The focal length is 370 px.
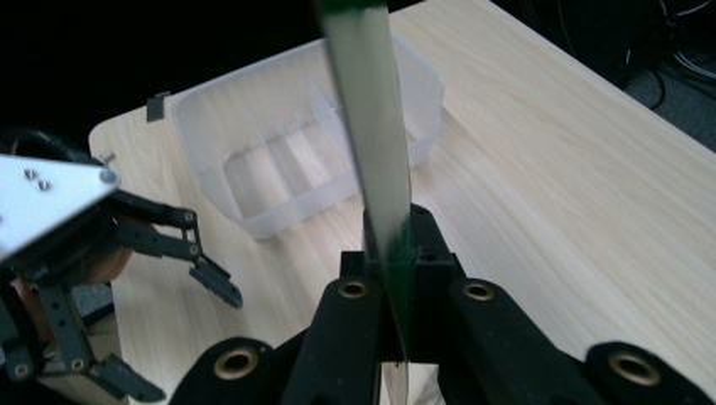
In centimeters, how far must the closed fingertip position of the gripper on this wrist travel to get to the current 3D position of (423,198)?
27.5

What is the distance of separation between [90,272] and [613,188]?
454 mm

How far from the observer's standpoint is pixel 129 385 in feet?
0.640

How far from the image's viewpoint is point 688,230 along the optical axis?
340 mm

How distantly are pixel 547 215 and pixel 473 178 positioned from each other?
0.264ft

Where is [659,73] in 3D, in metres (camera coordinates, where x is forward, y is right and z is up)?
(1.449, 1.200, 0.514)

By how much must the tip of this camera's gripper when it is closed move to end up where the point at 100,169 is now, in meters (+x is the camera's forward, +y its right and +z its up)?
(0.057, -0.128, 0.022)

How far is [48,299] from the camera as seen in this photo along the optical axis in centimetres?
19.3

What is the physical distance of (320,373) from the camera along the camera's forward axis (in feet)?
0.168

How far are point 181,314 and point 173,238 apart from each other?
13.2 centimetres

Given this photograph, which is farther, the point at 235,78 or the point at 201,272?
the point at 235,78

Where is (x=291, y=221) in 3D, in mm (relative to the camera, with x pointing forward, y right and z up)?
(358, -64, -19)

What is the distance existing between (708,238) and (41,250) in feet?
1.663

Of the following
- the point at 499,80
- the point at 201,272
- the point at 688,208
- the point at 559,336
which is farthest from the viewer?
the point at 499,80

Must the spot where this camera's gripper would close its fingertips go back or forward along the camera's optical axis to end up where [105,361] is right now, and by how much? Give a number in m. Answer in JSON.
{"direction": "forward", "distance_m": 0.084}

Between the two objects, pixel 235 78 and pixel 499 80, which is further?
pixel 499 80

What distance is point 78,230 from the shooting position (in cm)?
20.4

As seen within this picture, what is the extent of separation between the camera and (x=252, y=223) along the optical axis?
323 millimetres

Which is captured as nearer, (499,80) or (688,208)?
(688,208)

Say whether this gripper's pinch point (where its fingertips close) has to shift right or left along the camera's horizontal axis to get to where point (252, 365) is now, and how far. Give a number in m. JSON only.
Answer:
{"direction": "left", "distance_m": 0.025}

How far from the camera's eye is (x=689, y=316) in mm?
298

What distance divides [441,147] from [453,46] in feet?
0.622

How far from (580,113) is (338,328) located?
0.470 metres

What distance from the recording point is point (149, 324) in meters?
0.327

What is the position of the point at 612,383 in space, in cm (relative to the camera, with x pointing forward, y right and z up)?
(5.0, 3.5, -2.5)

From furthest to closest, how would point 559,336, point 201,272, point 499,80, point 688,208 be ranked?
point 499,80 → point 688,208 → point 559,336 → point 201,272

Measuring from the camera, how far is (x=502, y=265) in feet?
1.096
